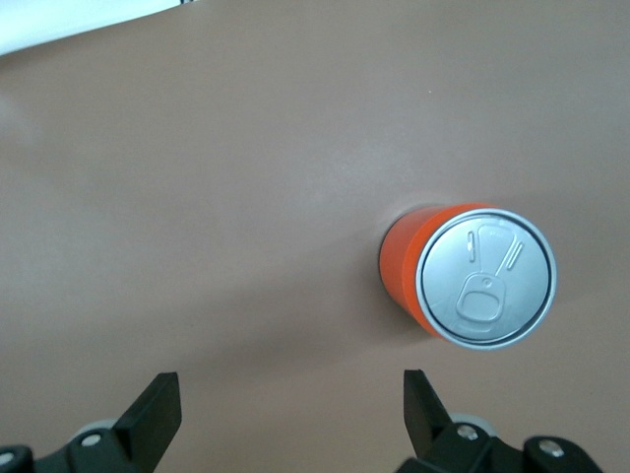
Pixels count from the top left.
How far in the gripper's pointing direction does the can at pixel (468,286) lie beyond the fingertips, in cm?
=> about 28.7 centimetres
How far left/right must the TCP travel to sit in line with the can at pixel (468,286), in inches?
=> right by 7.6 inches
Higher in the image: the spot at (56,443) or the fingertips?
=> the fingertips
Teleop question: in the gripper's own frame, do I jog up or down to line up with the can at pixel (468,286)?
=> down
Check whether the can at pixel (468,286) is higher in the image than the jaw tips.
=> yes
